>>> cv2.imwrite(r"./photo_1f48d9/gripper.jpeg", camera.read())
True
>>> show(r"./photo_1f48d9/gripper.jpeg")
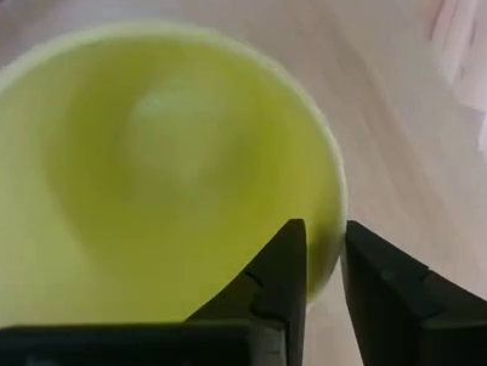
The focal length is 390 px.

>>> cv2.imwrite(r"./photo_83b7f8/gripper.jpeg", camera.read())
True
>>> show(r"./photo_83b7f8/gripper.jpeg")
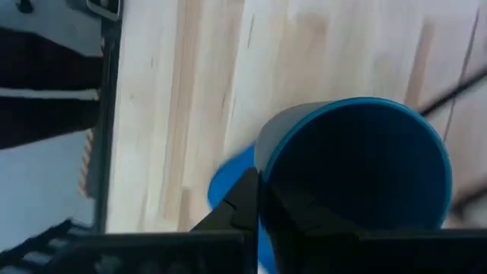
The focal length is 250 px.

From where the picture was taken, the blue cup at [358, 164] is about 144 millimetres away.
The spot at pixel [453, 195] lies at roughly 255 millimetres from the camera.
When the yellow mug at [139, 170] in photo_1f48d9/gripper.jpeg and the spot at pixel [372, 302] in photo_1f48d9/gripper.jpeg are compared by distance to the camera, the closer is the spot at pixel [372, 302] in photo_1f48d9/gripper.jpeg.
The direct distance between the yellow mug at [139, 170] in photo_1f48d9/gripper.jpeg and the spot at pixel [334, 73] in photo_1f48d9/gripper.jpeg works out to 98 millimetres.
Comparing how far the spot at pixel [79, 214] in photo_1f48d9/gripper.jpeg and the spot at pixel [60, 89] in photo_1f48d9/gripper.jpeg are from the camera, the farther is the spot at pixel [79, 214] in photo_1f48d9/gripper.jpeg.
